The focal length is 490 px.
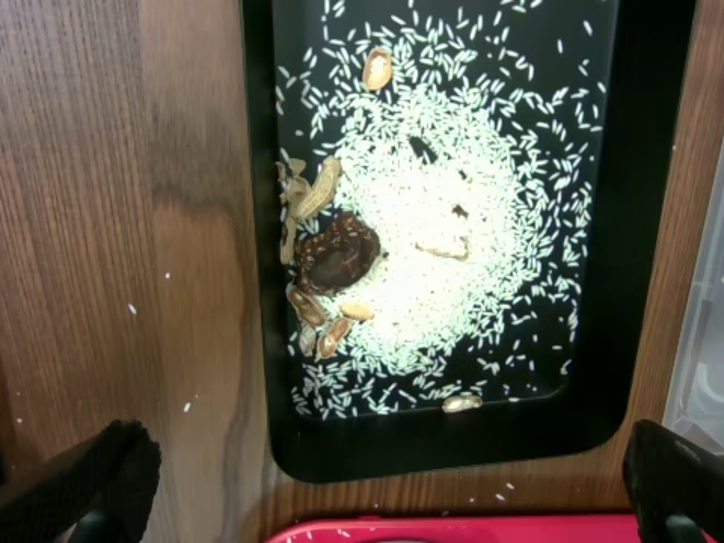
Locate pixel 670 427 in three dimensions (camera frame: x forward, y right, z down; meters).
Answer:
(0.311, 0.205, 0.104)

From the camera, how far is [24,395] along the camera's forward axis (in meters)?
0.26

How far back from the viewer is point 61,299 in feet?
0.80

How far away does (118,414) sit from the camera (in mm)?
264

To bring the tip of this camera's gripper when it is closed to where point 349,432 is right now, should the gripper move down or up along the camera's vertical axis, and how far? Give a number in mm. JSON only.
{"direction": "down", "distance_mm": 56}

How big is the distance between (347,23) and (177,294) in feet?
0.50

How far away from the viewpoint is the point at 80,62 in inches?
8.52

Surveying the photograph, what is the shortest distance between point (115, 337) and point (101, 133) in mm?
99

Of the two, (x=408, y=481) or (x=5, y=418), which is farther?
(x=408, y=481)

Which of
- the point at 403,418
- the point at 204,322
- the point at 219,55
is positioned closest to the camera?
the point at 219,55

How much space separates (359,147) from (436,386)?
141 millimetres

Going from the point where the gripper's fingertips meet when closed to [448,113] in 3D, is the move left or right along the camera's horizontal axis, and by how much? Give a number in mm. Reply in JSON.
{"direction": "right", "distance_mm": 38}

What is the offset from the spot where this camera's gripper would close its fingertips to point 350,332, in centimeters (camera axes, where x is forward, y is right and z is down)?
(16.8, -1.0, -0.1)

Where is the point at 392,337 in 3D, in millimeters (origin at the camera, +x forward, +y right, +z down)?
(267, 17, 36)

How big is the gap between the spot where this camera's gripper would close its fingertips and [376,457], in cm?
18.4

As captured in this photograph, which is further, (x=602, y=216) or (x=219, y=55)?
(x=602, y=216)

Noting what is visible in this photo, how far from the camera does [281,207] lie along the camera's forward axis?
23.8 cm

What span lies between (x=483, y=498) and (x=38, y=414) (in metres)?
0.26

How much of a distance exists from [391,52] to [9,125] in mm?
171

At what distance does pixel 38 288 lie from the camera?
241mm

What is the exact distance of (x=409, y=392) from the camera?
0.28m

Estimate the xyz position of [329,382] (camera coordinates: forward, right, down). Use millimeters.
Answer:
(271, -17, 61)

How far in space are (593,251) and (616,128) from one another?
0.217 feet

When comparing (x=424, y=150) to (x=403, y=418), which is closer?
(x=424, y=150)

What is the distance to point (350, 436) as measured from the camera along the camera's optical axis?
27.4 centimetres

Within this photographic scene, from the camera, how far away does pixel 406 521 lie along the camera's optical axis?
0.986 feet

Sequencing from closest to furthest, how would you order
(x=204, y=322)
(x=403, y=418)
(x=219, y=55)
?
(x=219, y=55)
(x=204, y=322)
(x=403, y=418)
